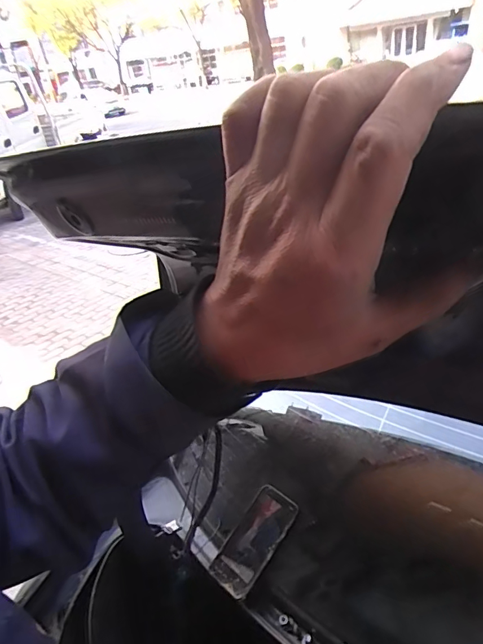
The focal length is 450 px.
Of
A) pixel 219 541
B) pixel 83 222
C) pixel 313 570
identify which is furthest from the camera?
pixel 219 541

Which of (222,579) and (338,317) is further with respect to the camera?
(222,579)

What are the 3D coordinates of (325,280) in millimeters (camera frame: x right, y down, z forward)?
(35, -17, 186)

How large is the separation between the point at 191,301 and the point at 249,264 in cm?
6.3

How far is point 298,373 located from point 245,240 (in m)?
0.079

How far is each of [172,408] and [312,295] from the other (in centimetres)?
11.8

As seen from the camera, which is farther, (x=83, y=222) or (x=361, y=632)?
(x=361, y=632)

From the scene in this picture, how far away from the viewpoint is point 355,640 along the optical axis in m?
0.593

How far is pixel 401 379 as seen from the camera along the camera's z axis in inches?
26.05

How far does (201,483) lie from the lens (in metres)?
0.839

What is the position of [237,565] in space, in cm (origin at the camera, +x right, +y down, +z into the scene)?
(-0.7, 37.9, 69.5)

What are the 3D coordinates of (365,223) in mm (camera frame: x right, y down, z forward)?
(49, -39, 176)

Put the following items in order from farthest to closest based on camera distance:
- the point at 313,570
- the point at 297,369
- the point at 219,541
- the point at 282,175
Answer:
the point at 219,541, the point at 313,570, the point at 297,369, the point at 282,175

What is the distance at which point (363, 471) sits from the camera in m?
0.745

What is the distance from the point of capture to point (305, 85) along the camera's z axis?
0.175 m

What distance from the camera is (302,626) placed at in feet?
2.083

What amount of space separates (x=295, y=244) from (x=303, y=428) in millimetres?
672

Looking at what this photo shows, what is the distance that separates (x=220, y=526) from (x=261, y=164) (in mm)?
704

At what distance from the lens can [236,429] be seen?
858 mm

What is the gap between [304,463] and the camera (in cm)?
77.5

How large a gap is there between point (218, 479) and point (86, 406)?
572mm

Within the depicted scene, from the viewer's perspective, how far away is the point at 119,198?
331 mm

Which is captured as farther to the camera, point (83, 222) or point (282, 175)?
point (83, 222)
